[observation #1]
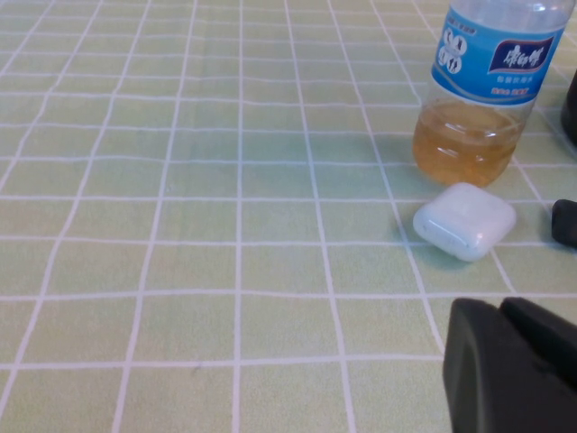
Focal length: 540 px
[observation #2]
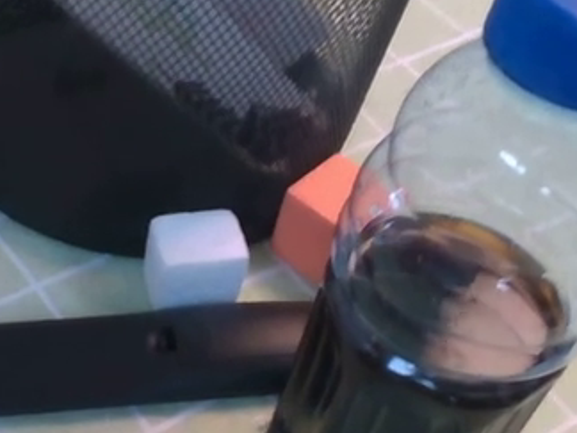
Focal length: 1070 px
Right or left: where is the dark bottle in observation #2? Right.
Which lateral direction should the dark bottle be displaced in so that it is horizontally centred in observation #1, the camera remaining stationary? Left.
